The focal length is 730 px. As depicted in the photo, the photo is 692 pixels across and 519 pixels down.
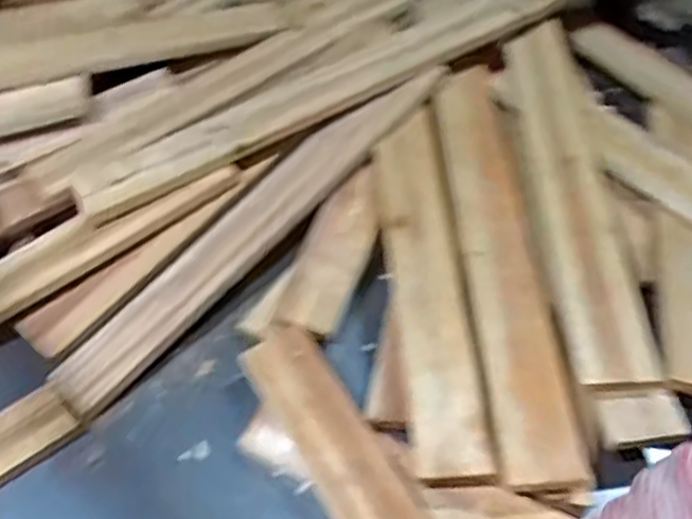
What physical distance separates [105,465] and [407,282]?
1.014ft

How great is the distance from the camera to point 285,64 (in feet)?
2.716

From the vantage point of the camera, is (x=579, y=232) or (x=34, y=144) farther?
(x=34, y=144)

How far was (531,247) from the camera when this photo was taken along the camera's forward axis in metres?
0.667

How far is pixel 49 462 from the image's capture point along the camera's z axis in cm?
64.7

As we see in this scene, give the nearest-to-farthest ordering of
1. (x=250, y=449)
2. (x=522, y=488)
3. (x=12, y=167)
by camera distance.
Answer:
(x=522, y=488) < (x=250, y=449) < (x=12, y=167)

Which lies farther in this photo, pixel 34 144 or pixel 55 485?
pixel 34 144

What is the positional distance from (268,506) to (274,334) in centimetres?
15.4

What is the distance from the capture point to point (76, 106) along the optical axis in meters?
0.787

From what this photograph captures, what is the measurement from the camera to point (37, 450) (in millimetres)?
646

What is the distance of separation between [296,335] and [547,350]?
0.717 ft

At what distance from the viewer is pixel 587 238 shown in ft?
2.244

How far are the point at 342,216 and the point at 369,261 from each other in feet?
0.242

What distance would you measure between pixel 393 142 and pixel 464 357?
0.267 m

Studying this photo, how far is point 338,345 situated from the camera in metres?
0.681

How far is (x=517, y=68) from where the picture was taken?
32.15 inches

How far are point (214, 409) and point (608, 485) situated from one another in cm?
33.2

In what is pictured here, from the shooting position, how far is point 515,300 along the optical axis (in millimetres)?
643

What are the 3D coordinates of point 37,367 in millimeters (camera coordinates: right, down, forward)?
(-294, 103, 699)

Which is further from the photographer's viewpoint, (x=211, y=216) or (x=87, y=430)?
(x=211, y=216)

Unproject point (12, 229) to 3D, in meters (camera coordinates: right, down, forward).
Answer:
(-0.349, -0.032, 0.765)

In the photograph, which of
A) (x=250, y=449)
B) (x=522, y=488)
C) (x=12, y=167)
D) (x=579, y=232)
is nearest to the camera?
(x=522, y=488)

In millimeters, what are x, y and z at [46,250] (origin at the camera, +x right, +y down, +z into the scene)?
(-291, -9, 711)
